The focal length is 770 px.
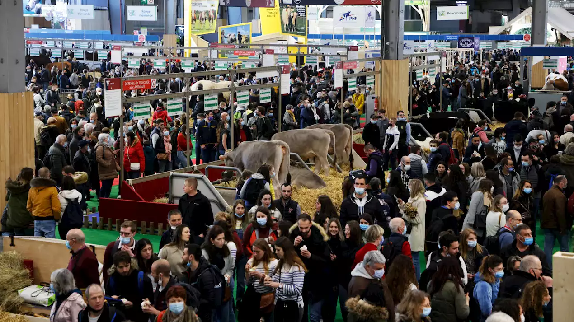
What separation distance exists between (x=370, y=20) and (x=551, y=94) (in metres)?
16.3

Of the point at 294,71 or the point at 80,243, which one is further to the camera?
the point at 294,71

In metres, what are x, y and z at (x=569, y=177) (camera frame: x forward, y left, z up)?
(12.22, -4.47, -0.26)

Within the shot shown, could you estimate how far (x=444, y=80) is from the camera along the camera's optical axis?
1180 inches

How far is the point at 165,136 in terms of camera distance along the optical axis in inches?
631

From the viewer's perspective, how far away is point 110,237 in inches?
511

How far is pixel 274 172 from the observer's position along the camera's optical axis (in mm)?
14063

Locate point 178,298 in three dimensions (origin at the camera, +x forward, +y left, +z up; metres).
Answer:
(6.16, 0.87, -1.10)

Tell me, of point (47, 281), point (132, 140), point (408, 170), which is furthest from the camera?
point (132, 140)

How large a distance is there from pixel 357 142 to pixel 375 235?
39.7 feet

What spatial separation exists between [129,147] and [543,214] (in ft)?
26.4

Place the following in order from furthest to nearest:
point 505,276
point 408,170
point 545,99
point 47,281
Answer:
1. point 545,99
2. point 408,170
3. point 47,281
4. point 505,276

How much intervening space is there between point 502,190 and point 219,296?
517cm

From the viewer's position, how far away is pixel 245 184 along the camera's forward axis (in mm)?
11117

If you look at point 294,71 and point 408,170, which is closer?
point 408,170

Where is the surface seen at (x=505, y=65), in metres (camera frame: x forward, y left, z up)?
(41.31, -11.69, 5.13)

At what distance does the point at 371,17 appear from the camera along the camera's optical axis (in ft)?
134

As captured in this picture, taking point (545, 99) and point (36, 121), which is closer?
point (36, 121)

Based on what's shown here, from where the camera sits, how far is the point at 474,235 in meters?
7.85

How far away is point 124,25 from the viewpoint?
62889mm

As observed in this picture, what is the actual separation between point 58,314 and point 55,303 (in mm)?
189

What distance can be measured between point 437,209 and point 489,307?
2.67 metres

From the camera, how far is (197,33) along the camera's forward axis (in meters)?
40.1
